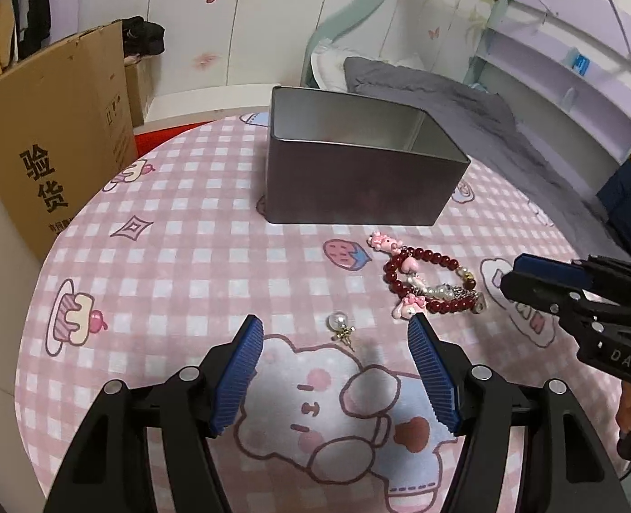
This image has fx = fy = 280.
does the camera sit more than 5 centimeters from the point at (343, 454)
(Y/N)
Y

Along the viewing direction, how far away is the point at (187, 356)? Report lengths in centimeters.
13.0 centimeters or so.

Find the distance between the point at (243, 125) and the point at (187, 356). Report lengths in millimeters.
About 241 millimeters apart.

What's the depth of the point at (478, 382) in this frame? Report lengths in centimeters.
The depth is 6.6 centimeters.

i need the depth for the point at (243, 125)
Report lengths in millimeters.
The camera is 273 millimeters from the point at (243, 125).

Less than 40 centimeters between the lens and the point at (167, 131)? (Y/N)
N

